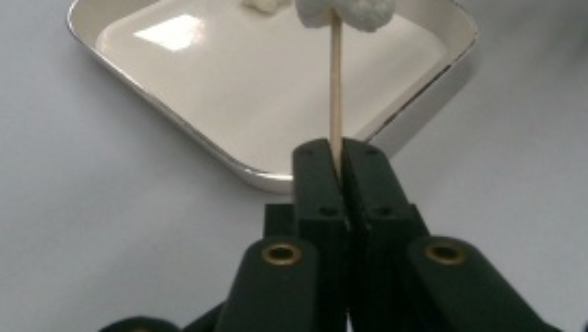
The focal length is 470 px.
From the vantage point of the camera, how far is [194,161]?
0.182 meters

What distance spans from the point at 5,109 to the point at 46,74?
25 mm

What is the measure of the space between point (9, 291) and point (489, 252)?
0.520 feet

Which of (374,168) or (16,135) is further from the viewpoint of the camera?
(16,135)

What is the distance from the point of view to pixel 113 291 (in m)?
0.147

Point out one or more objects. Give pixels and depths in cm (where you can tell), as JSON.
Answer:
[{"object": "tray", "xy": [152, 103], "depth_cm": 17.8}, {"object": "thin wooden skewer", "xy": [335, 87]}]

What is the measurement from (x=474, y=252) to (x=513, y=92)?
177mm

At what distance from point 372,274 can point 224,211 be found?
0.326 feet

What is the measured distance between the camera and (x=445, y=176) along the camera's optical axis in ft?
0.616

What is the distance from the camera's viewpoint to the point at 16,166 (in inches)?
6.85

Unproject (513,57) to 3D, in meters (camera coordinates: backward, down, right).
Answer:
(-0.241, -0.056, 0.112)

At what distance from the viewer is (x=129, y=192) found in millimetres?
171

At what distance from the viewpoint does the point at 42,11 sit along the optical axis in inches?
9.22

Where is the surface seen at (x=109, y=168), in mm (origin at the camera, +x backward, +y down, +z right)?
(-177, 1, -70)

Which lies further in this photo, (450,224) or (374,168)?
(450,224)

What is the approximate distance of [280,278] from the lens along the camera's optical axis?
0.067 metres

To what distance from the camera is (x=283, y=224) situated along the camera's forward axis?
0.086 m

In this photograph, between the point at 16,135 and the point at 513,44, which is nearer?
the point at 16,135
